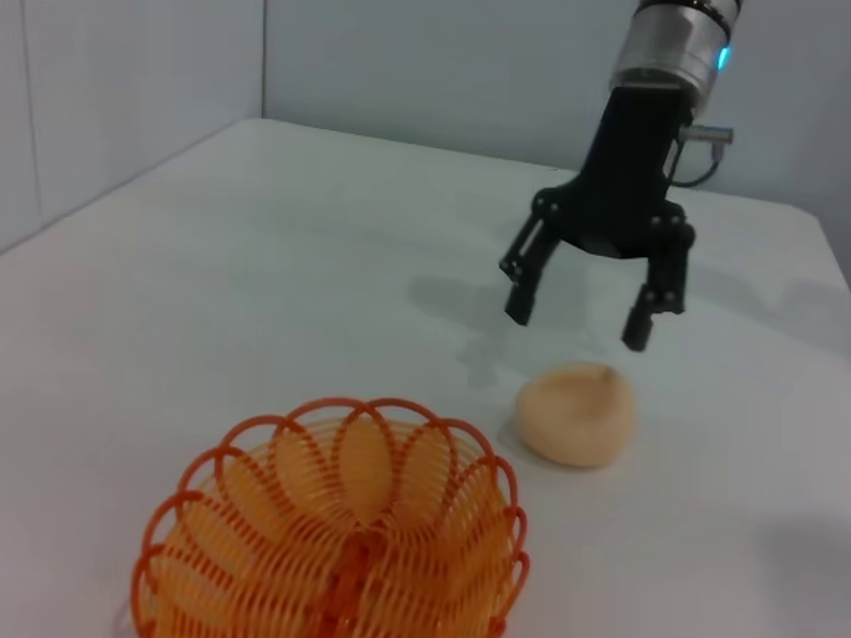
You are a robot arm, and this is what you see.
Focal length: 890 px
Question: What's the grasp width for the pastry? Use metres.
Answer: The pastry has a width of 0.063 metres.

